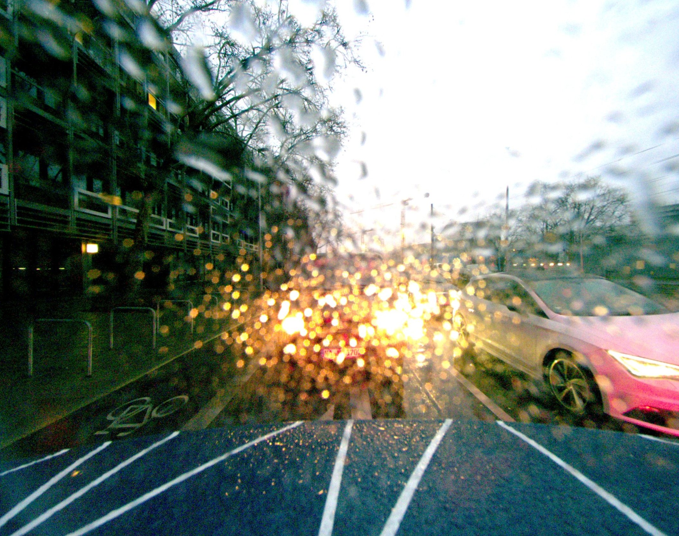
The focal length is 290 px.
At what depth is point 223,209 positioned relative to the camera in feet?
106

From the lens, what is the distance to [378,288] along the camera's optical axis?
552 cm

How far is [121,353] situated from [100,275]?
22935 millimetres

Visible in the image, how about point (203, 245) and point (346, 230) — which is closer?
point (203, 245)

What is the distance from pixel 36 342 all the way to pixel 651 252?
193 feet

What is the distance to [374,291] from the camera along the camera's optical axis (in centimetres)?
561

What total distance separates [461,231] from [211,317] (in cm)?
7791

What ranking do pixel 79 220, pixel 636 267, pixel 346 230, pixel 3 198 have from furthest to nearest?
pixel 346 230 → pixel 636 267 → pixel 79 220 → pixel 3 198

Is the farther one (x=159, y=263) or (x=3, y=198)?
(x=159, y=263)

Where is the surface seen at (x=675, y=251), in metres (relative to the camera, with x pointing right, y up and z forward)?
(42.66, 2.09, 35.12)

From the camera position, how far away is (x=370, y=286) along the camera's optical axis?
5256 millimetres

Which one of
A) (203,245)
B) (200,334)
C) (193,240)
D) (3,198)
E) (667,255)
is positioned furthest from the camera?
(667,255)

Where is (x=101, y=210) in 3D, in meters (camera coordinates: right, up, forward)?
(-13.48, 3.25, 17.31)

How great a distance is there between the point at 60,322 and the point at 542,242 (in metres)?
61.1

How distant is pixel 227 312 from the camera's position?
1216 cm

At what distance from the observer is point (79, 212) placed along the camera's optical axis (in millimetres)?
14674

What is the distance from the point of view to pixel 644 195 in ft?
171

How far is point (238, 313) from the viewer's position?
12169 mm

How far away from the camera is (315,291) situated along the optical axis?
18.1 feet

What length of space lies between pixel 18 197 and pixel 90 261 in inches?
188

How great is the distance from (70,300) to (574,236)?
262 feet

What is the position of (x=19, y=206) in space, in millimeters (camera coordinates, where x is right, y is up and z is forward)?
(-12489, 2379, 12031)

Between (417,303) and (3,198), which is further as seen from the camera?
(3,198)
